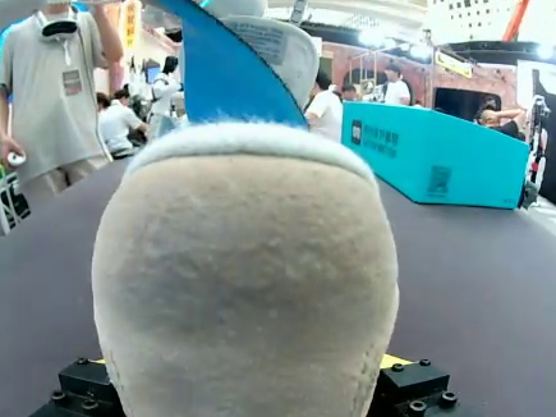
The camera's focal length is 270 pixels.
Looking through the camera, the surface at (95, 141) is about 80.0 cm away.
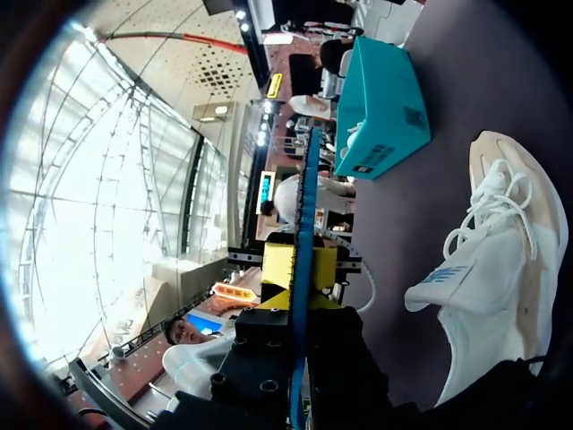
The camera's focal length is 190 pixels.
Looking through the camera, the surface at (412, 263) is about 32.8 cm away.
